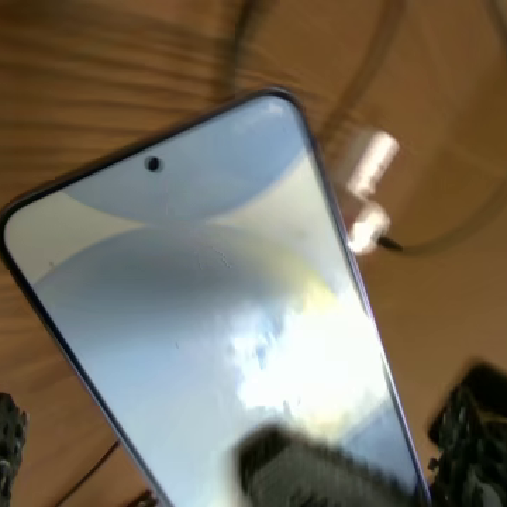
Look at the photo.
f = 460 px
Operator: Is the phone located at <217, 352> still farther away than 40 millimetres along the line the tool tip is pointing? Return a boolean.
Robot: False
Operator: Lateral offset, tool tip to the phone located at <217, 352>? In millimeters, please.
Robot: Left: 4 millimetres.
